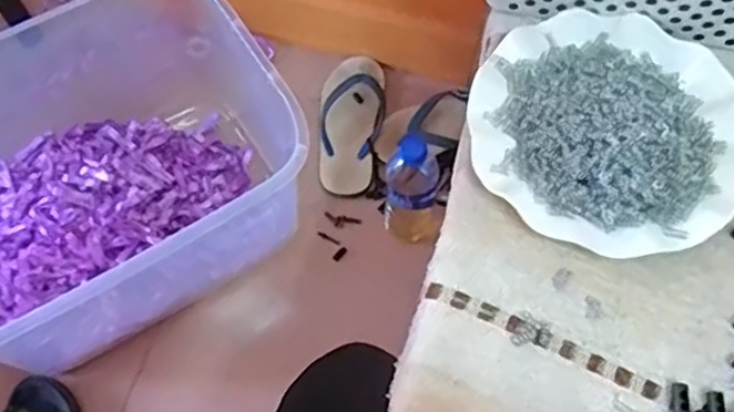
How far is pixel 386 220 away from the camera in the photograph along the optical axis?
38.59 inches

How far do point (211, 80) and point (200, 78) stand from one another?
2.0 centimetres

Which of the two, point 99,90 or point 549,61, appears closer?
point 549,61

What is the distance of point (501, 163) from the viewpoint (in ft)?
1.50

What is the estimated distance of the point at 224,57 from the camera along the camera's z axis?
1.03 meters

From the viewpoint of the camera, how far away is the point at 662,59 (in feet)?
1.62

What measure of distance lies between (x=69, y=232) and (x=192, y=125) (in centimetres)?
24.2

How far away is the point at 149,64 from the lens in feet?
3.71

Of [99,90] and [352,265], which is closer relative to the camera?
[352,265]

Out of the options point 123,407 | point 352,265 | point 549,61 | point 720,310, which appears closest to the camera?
point 720,310

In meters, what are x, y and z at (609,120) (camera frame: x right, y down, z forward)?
(0.151, -0.054, 0.431)

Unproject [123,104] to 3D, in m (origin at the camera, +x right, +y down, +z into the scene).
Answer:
(-0.400, -0.167, 1.139)

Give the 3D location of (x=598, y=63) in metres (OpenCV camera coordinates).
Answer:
(0.157, -0.097, 0.470)

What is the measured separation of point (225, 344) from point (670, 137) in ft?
2.15

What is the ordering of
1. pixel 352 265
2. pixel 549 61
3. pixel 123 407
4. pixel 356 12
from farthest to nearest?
pixel 356 12, pixel 352 265, pixel 123 407, pixel 549 61

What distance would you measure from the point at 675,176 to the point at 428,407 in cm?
20.7

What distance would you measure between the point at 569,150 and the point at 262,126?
65.2cm

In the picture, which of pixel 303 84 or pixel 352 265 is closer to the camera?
pixel 352 265

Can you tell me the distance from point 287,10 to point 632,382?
804 mm

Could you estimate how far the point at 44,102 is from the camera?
105.8 centimetres

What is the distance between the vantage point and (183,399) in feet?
2.92

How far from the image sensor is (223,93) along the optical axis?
3.439 feet

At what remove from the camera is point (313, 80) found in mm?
1101
